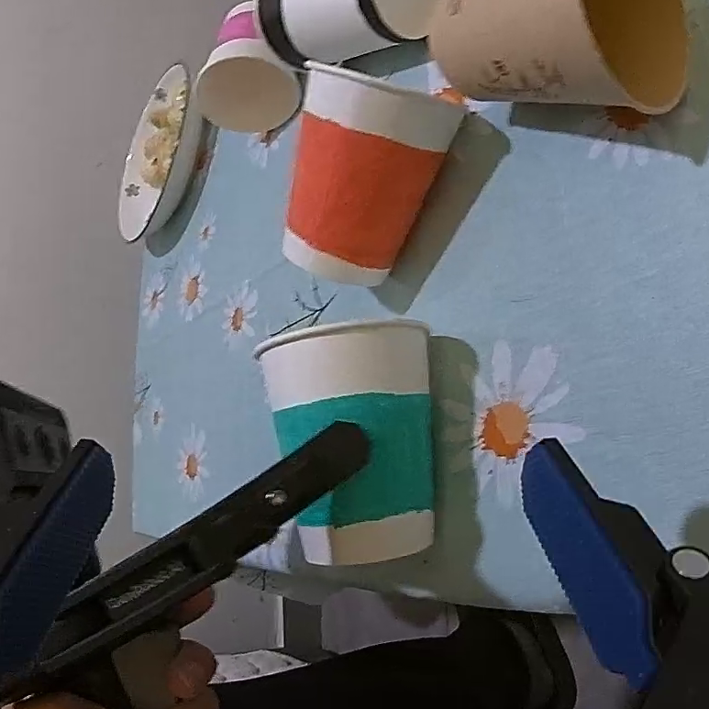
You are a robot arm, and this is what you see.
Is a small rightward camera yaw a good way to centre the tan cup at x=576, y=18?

yes

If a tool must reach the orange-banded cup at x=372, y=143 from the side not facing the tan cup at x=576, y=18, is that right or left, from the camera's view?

left

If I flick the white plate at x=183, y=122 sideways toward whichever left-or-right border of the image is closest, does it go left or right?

left

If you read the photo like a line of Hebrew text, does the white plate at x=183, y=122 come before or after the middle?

after

